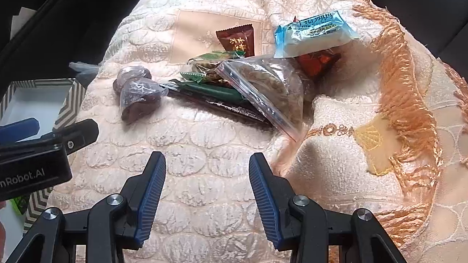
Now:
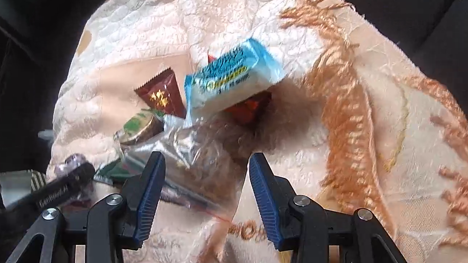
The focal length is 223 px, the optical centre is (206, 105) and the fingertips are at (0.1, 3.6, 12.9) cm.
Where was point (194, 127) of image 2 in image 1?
[284, 58]
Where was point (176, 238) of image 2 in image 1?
[243, 150]
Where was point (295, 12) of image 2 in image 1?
[363, 9]
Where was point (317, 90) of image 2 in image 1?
[379, 48]
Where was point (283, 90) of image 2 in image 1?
[352, 49]
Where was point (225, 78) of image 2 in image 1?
[317, 29]
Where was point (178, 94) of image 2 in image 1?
[253, 47]
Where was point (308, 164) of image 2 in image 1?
[363, 103]
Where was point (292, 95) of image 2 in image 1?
[357, 56]
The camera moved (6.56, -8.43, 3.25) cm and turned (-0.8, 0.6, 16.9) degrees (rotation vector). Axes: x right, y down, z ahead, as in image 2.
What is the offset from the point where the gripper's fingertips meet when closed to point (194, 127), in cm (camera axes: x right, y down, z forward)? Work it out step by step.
Match in image 1: (284, 58)
Lens distortion: small
Corrected for the turn = (284, 58) rotated by (0.8, -0.6, -16.9) degrees = (264, 35)
Parallax in y = 35 - 127 = -92 px
Pixels from centre = 35 - 105 = -70 px
Depth = (focal length * move down - pixels from centre * move ahead) / parallax = (223 * (-8.43) - (-70) * 3.25) / (-92) = (-1879.89 - (-227.5)) / (-92) = -1652.39 / (-92) = 18.0 cm
Right of the camera = (x - centre x) * depth / focal length = (194 - 206) * 18.0 / 223 = -1.0 cm
Down from the camera = (y - centre y) * depth / focal length = (127 - 105) * 18.0 / 223 = 1.8 cm
From the fingertips = (right, down, depth) - fingertips = (-1.0, 1.8, 18.0) - (0.1, 3.6, 12.9) = (-1.1, -1.8, 5.1) cm
Is that point where the fingertips would close? no
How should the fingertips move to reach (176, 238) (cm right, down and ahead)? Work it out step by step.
Match in image 1: (243, 150)
Lens distortion: too large to triangulate
Depth ≈ 16.3 cm
Right of the camera ≈ -2.5 cm
Down from the camera ≈ 11.3 cm
From the fingertips = (right, down, depth) - fingertips = (-2.5, 11.3, 16.3) - (0.1, 3.6, 12.9) = (-2.6, 7.7, 3.4) cm
Is that point where the fingertips would close? no
